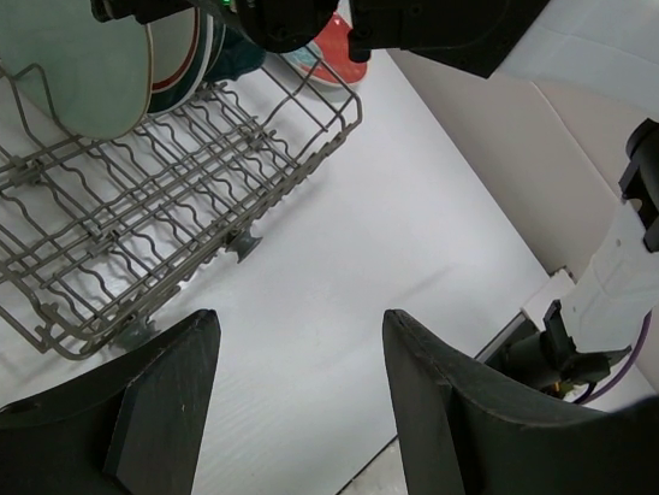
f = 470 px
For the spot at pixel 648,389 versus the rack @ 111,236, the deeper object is the spot at pixel 648,389.
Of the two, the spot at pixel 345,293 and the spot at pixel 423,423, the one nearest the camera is the spot at pixel 423,423.
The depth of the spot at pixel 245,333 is 16.9 in.
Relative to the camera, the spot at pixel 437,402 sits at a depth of 3.3 in.
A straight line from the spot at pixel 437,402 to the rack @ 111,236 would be 14.3 in long.
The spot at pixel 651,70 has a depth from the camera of 8.9 in.
